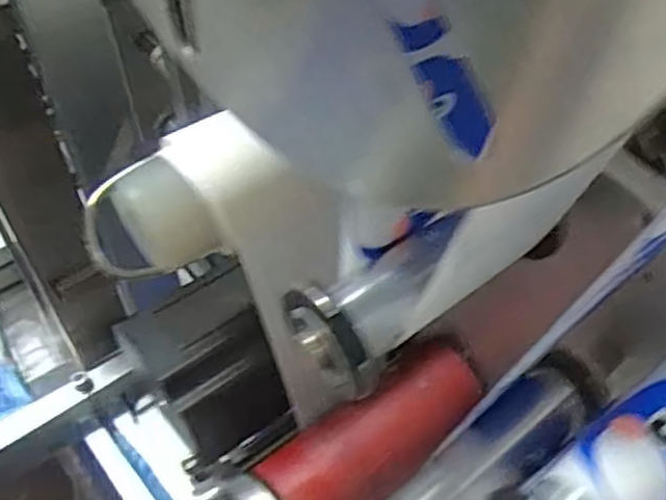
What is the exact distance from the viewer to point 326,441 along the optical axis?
0.405 metres

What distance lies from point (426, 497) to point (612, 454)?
9.0cm

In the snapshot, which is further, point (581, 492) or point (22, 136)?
point (22, 136)

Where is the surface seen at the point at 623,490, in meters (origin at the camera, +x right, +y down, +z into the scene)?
(0.083, 0.069, 0.198)

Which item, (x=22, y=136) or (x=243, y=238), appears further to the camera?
(x=22, y=136)

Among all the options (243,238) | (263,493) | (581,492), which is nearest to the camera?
(581,492)

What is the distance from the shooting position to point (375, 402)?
16.33 inches

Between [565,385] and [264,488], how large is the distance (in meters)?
0.183

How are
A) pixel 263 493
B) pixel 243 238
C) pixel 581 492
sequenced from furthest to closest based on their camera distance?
pixel 263 493, pixel 243 238, pixel 581 492

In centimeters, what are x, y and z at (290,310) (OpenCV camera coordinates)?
(-1.3, 2.0, 24.3)

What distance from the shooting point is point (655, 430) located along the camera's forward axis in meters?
0.204

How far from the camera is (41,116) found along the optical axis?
0.661 meters

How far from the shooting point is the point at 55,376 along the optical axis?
2.018ft

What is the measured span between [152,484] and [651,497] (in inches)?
17.89

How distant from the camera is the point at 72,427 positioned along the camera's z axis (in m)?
0.610

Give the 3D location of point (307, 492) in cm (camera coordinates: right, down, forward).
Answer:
(-1.3, 13.0, 39.4)

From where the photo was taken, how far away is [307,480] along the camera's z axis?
0.396 metres

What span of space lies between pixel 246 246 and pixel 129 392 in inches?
11.94

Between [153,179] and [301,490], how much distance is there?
182 millimetres

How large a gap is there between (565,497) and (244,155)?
20.4 centimetres

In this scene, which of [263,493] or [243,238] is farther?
[263,493]

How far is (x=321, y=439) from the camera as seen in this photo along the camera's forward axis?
1.330ft

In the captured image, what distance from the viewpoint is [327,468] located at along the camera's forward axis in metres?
0.399
